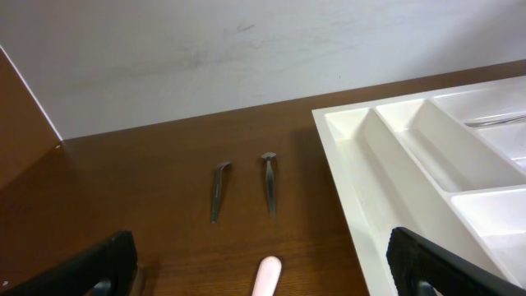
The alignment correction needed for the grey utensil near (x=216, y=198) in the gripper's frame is 6.6 cm left and 15.5 cm down.
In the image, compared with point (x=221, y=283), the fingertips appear higher.
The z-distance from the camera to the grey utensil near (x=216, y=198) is 37.4 cm.
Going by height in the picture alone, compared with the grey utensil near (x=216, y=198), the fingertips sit lower.
